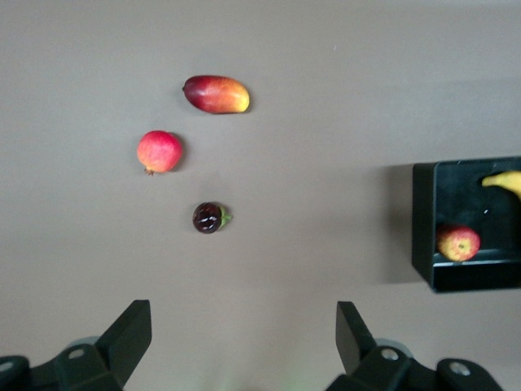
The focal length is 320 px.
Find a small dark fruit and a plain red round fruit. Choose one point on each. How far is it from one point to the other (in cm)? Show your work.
Small dark fruit: at (210, 216), depth: about 60.6 cm
Plain red round fruit: at (159, 150), depth: about 57.0 cm
Gap across the image: about 14.8 cm
Depth gap = 60.6 - 57.0 = 3.6 cm
Distance = sqrt(gap across the image^2 + depth gap^2) = sqrt(14.8^2 + 3.6^2) = 15.2 cm
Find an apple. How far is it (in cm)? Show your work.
Pixel: (458, 242)
Edges: (458, 224), (458, 261)
Size in the image = 261 - 224 = 37 px
Real size: about 6.9 cm
Depth = focal length * real size / size in the image = 320 * 6.9 / 37 = 59.7 cm
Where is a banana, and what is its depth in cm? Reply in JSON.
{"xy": [509, 179], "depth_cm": 60.3}
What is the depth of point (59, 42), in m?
0.608
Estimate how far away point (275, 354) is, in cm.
70.6
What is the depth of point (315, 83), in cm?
60.9
